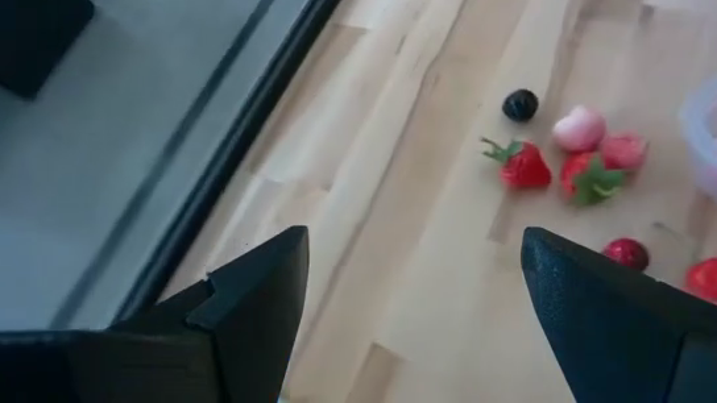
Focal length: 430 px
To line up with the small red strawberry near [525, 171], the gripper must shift right.
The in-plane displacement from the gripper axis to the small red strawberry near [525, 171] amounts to 3.4 inches to the right and 1.7 inches down.
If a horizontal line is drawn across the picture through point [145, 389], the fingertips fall above it.
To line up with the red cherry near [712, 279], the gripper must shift right.
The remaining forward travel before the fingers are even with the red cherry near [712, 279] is 3.9 inches.
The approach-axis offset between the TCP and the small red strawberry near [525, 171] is 6.7 inches.
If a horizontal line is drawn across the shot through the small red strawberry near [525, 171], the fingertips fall below it.
